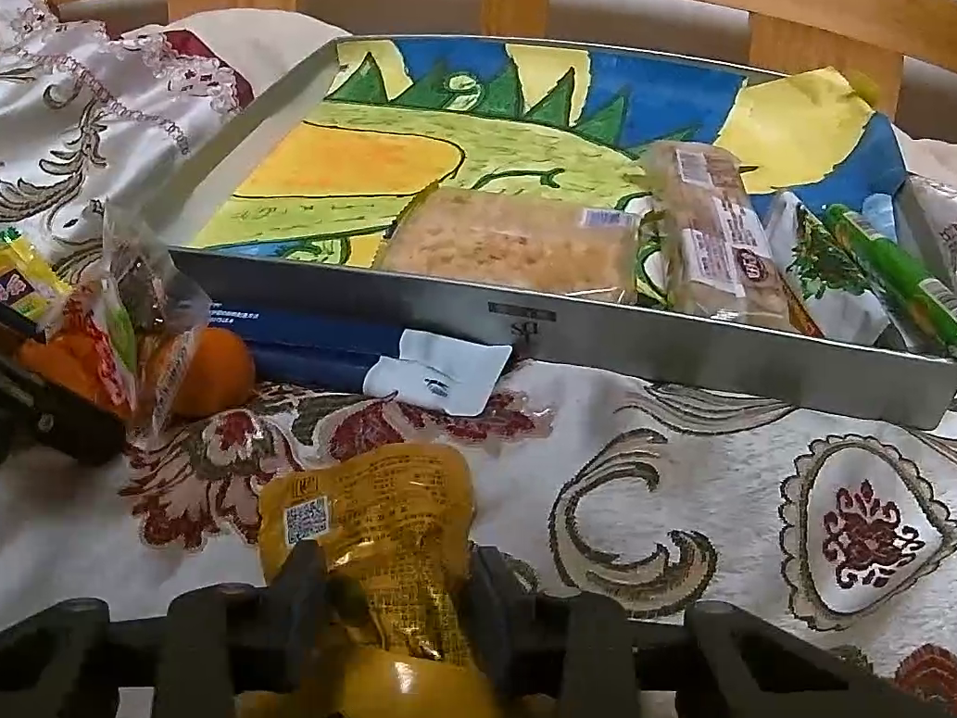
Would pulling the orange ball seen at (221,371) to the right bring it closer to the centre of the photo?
yes
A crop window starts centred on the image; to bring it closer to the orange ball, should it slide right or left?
left
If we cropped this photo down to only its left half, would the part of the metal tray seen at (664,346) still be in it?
no
